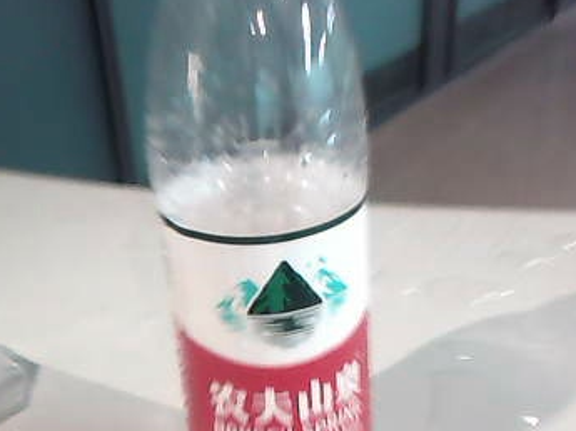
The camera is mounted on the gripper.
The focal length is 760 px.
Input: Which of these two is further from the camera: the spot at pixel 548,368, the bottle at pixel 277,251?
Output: The spot at pixel 548,368.
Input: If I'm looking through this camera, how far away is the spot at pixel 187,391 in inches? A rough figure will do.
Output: 10 inches.
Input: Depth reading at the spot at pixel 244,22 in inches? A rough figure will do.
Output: 8 inches.
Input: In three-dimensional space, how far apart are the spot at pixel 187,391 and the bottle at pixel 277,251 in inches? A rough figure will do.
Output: 3 inches.
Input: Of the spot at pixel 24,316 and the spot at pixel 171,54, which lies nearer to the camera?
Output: The spot at pixel 171,54.
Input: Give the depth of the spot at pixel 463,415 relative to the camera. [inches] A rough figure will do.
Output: 13 inches.
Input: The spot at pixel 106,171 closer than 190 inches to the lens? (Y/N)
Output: Y.
